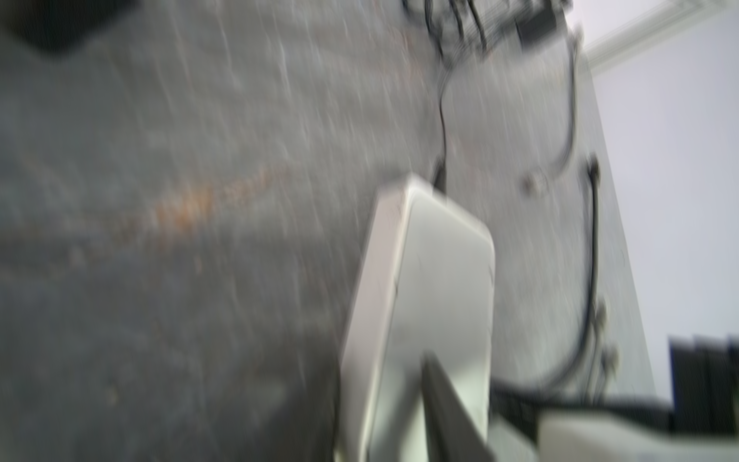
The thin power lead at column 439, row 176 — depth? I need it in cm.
about 15.2cm
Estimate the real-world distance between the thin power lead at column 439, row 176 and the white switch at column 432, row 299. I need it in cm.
about 7.4cm
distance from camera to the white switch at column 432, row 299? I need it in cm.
about 10.6cm
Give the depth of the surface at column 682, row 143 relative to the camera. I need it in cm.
about 50.2cm
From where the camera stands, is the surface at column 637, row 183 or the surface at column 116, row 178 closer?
the surface at column 116, row 178
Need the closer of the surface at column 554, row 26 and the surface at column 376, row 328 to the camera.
the surface at column 376, row 328
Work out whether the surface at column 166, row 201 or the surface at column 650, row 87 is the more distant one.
the surface at column 650, row 87
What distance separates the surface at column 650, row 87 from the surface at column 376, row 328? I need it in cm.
about 78.0cm
